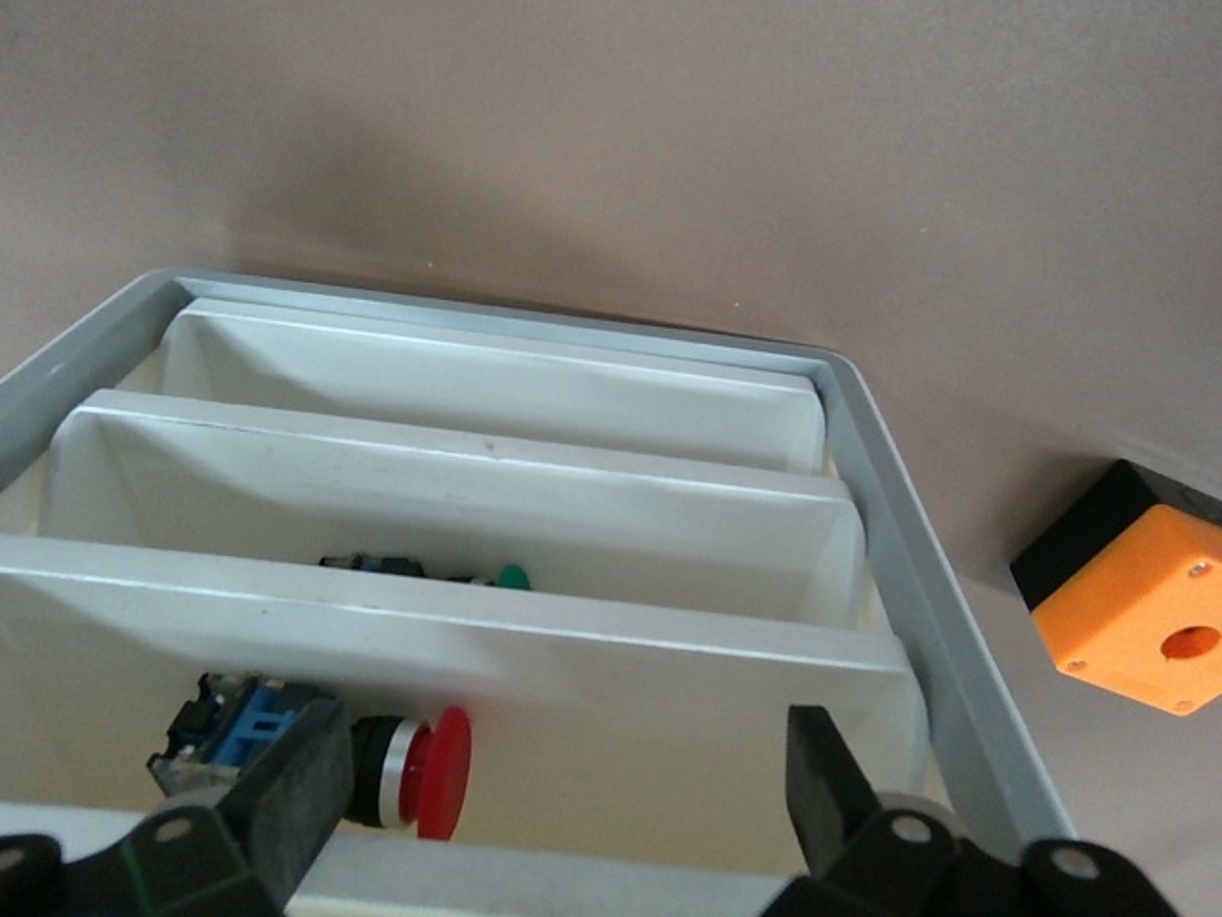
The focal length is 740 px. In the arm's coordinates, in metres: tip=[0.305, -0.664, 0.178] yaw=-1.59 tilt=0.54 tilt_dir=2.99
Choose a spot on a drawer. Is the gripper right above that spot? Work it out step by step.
Drawer: at (476, 631)
Spot straight below the gripper: (570, 746)
Offset right in the image ≈ -0.027 m
Offset up in the image ≈ 0.002 m
Image right, in the arm's axes = (cos(yaw), sin(yaw)) = (cos(-1.59), sin(-1.59)) = (-0.019, -1.000)
Image up, in the arm's axes = (-sin(yaw), cos(yaw)) = (1.000, -0.019)
Move = offset right · image right + offset up · image up = -0.027 · (-0.019, -1.000) + 0.002 · (1.000, -0.019) = (0.003, 0.027) m
Goal = tip + move = (0.305, -0.664) + (0.003, 0.027) = (0.308, -0.637) m
Distance to move = √(0.003² + 0.027²) = 0.027 m
Lined up (within 0.02 m)? 0.027 ≥ 0.02, so no
